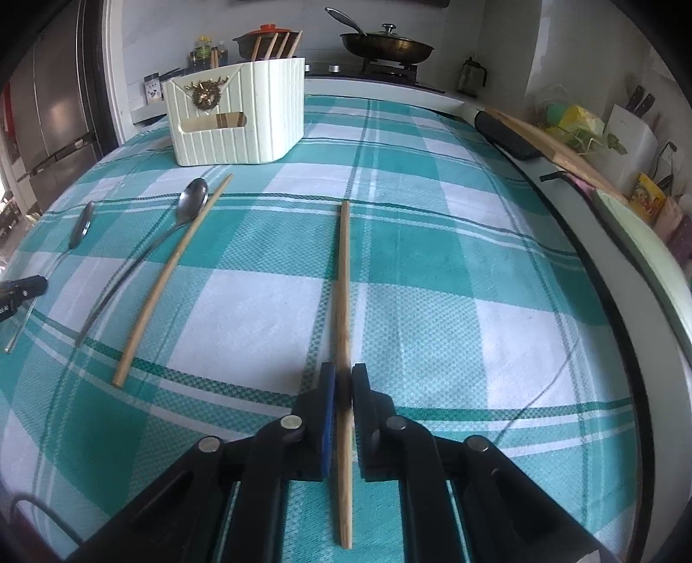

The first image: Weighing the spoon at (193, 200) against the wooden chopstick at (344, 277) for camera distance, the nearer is the wooden chopstick.
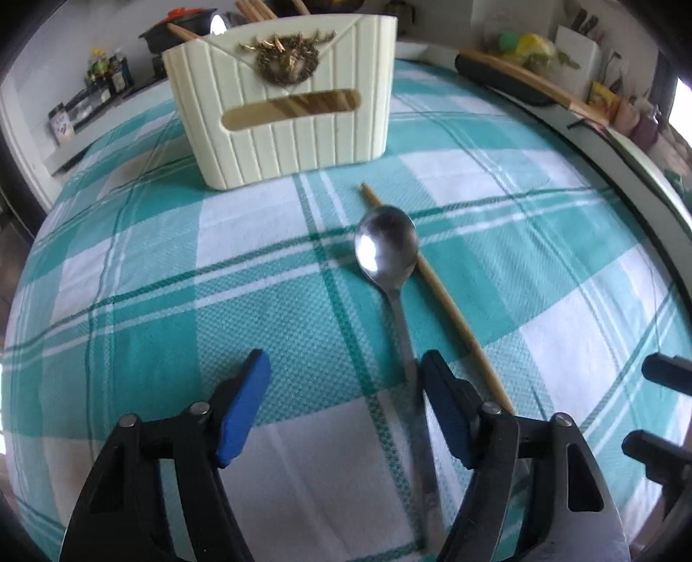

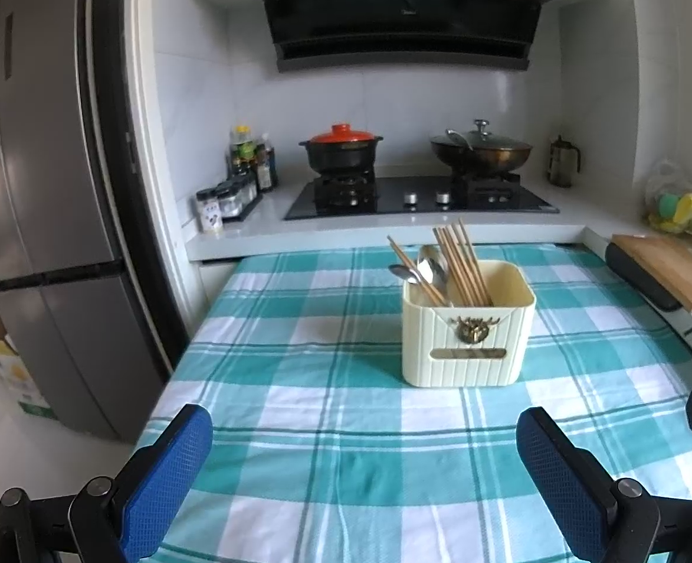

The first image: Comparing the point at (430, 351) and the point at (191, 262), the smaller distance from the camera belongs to the point at (430, 351).
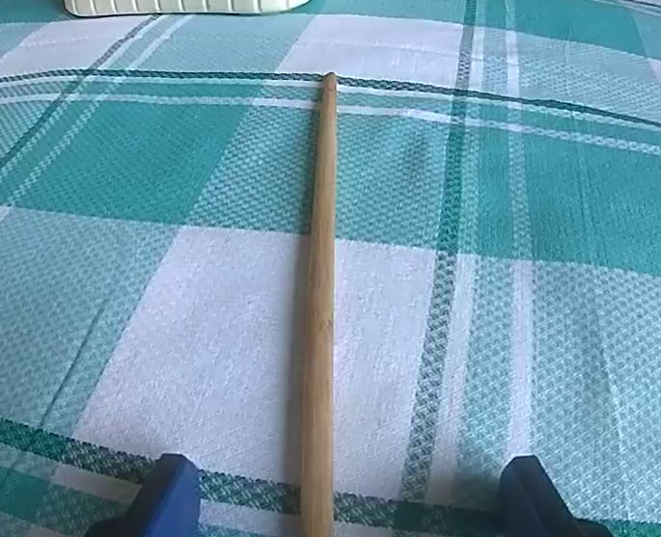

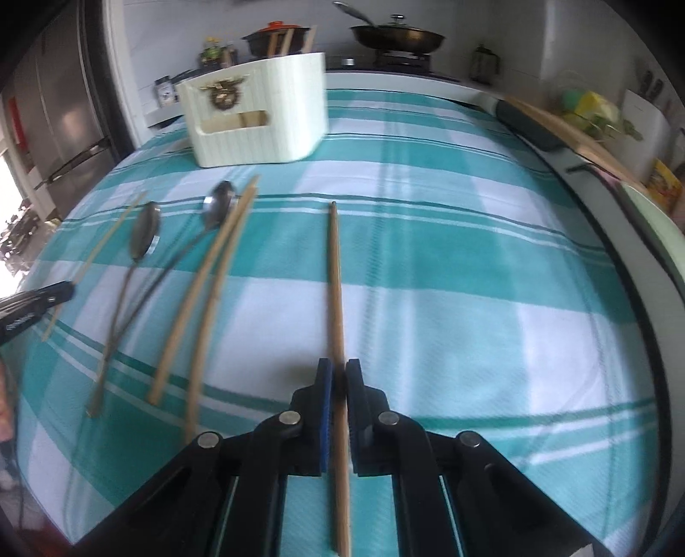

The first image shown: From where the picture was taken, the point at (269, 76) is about 0.191 metres away.
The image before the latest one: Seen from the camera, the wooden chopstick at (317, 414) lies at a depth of 0.132 metres.
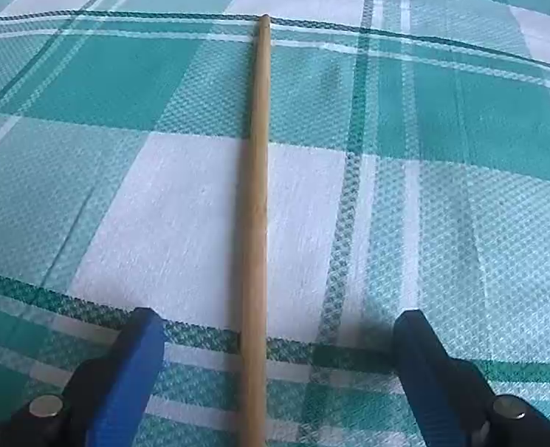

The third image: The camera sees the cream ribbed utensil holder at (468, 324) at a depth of 0.399 metres.
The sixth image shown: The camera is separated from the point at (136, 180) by 0.159 metres.
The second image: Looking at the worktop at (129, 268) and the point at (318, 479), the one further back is the worktop at (129, 268).
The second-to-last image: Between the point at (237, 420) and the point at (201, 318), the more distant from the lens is the point at (201, 318).
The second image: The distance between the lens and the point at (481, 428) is 0.066 metres.
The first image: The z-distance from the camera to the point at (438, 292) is 0.167 metres.
